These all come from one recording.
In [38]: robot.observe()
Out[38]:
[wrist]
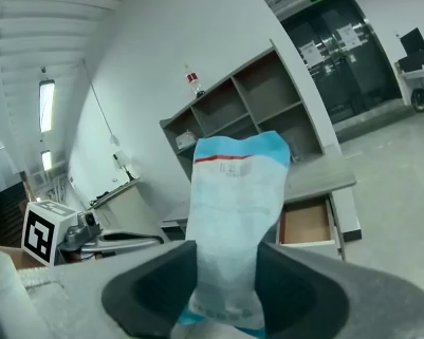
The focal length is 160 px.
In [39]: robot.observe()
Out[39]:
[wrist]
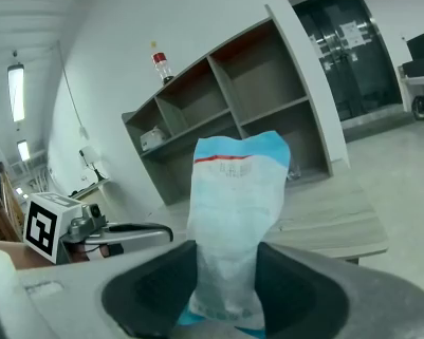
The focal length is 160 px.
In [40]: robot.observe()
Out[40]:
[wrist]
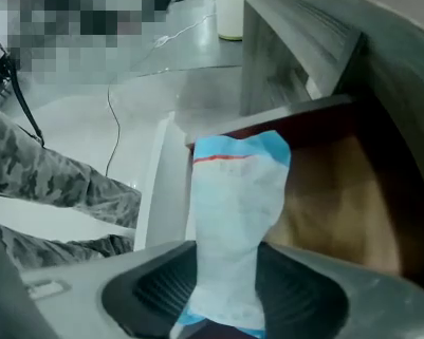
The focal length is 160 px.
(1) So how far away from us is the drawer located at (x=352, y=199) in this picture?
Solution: ~10.8 cm
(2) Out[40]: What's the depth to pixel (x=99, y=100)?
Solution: ~95.1 cm
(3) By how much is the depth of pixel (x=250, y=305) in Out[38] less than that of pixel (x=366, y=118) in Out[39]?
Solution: 190.2 cm
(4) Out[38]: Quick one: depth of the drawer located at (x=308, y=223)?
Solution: ~51.9 cm
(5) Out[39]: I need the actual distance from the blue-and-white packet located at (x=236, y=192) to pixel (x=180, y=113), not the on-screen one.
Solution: ~74.8 cm
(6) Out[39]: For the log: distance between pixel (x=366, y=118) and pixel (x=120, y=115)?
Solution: ~355.2 cm
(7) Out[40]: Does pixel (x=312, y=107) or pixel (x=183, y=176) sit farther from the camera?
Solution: pixel (x=183, y=176)
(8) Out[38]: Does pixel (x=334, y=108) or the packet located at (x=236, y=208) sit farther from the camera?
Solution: pixel (x=334, y=108)
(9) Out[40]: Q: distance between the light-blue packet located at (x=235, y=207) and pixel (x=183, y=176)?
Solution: ~7.2 cm
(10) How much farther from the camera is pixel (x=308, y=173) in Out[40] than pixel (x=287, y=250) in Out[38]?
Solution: 6.2 cm
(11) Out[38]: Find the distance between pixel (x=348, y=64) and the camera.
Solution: ~202.5 cm
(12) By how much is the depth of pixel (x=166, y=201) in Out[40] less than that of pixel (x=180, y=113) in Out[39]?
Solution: 63.6 cm
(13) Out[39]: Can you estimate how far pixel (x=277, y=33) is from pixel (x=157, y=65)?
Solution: ~52.3 cm
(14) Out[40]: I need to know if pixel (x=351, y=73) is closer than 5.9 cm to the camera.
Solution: no
